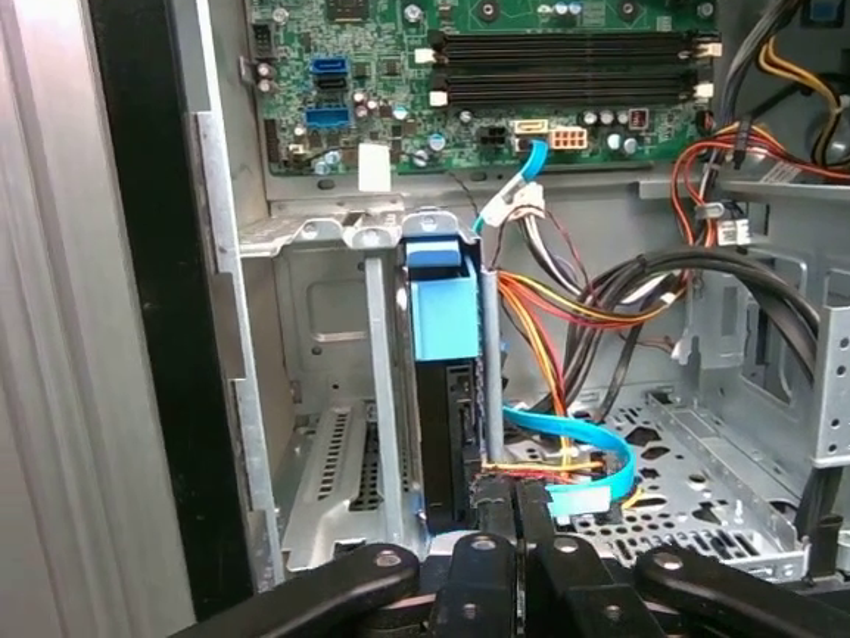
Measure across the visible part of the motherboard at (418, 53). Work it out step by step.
Real span ≈ 23.5 cm
Edges: (254, 53), (709, 53)
Span in the image = 709 - 254 = 455 px
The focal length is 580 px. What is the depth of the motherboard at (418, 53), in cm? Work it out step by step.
Distance = focal length × real span / span in the image = 580 × 23.5 / 455 = 30.0 cm
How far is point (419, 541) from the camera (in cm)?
20.6
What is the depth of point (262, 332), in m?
0.292
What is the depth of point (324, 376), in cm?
34.7
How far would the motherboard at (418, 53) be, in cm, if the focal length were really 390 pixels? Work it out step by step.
Distance = focal length × real span / span in the image = 390 × 23.5 / 455 = 20.1 cm
